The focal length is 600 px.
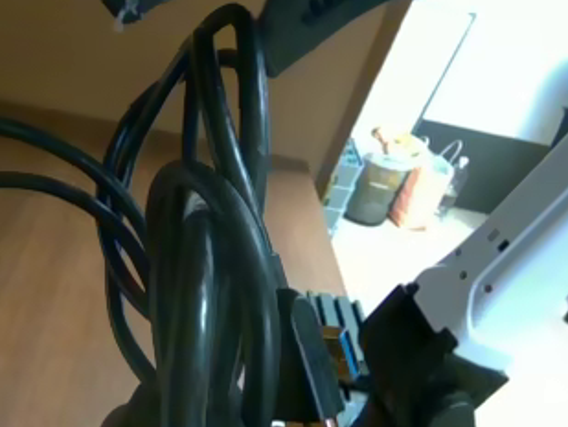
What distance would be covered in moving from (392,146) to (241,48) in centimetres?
248.6

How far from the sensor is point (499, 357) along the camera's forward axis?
405 millimetres

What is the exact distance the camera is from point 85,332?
20.72 inches

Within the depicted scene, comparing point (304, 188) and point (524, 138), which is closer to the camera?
point (304, 188)

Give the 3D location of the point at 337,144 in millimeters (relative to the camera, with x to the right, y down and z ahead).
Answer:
(79, -108, 957)

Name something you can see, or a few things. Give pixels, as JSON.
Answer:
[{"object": "cords", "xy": [195, 271]}]

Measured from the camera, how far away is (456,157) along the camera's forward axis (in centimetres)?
281.2

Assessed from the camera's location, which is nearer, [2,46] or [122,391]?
[122,391]

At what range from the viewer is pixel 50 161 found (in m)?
0.746

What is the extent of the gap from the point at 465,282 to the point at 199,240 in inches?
12.54

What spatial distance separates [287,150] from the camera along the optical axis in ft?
3.149

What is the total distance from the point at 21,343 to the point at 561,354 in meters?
2.168

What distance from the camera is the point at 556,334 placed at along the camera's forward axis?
7.776 ft

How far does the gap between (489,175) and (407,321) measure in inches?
104.17

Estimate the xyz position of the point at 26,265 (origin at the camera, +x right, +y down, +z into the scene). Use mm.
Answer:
(-260, 53, 572)

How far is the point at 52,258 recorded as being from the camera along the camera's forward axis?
59.5 cm

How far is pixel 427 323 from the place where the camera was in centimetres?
41.0

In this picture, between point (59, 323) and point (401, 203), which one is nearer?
point (59, 323)
